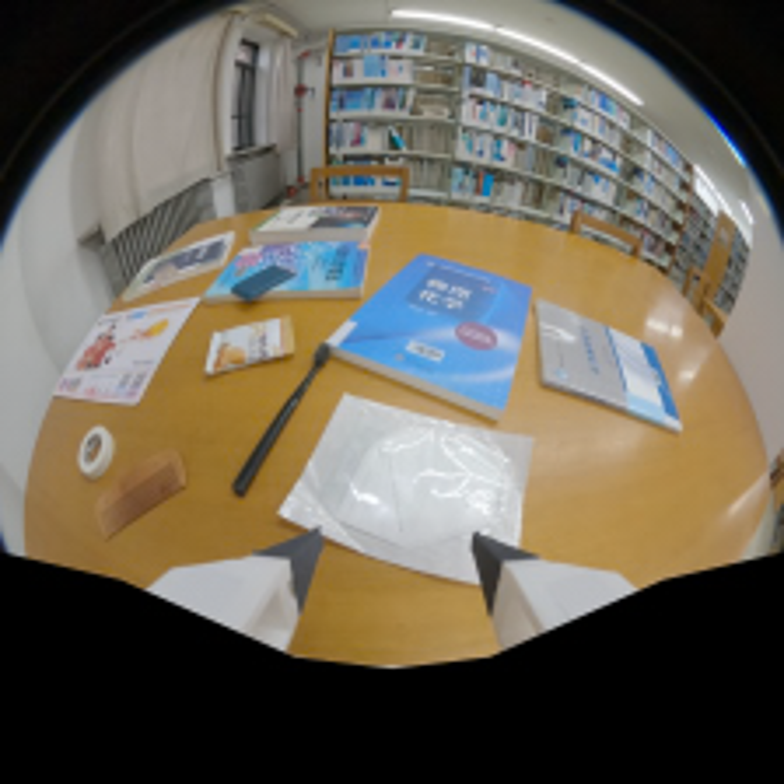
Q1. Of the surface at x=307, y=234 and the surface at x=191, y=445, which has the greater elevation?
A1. The one that's higher is the surface at x=307, y=234.

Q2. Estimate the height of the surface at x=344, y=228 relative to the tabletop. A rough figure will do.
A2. The surface at x=344, y=228 is 3 centimetres above the tabletop.

